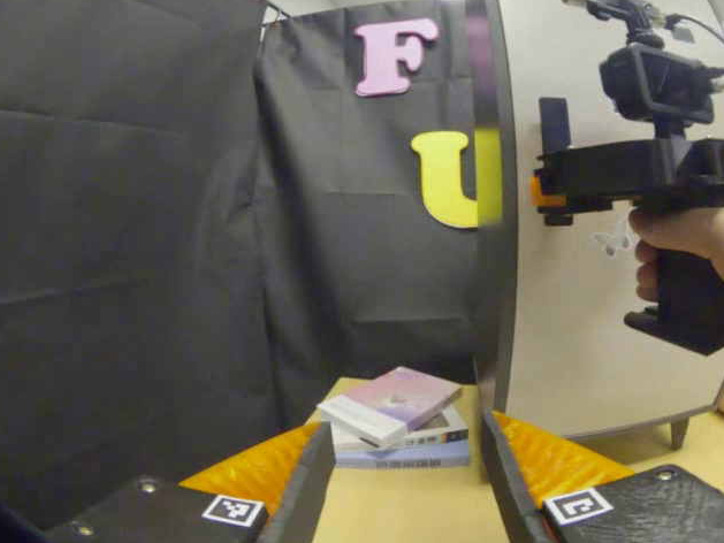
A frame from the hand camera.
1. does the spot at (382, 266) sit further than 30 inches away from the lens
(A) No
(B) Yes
(B) Yes
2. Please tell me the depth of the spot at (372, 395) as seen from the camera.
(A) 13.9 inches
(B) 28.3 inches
(B) 28.3 inches
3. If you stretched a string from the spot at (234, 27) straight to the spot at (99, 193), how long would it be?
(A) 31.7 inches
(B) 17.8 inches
(A) 31.7 inches
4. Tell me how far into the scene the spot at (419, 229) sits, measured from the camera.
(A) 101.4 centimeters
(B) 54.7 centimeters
(A) 101.4 centimeters
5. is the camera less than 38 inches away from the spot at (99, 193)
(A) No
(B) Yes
(B) Yes
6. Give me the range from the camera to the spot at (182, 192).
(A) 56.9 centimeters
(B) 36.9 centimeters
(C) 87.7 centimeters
(C) 87.7 centimeters
